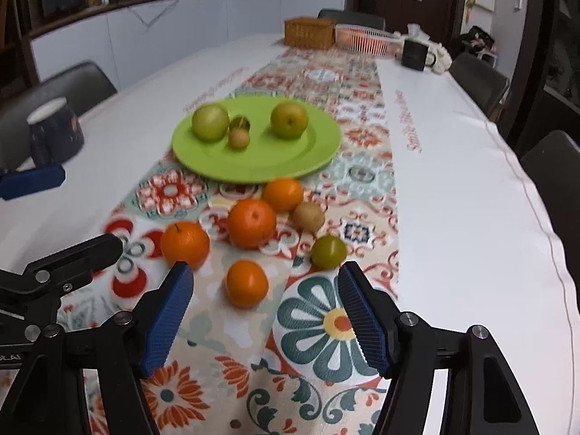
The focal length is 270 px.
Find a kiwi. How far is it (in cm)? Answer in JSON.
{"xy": [308, 216], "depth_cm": 22.5}
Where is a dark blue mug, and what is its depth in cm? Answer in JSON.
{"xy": [55, 131], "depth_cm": 29.7}
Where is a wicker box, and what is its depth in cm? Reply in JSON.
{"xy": [309, 32], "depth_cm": 77.3}
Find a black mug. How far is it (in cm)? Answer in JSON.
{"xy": [416, 54], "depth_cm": 67.1}
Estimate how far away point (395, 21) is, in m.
1.737
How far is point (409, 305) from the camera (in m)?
0.180
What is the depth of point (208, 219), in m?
0.252
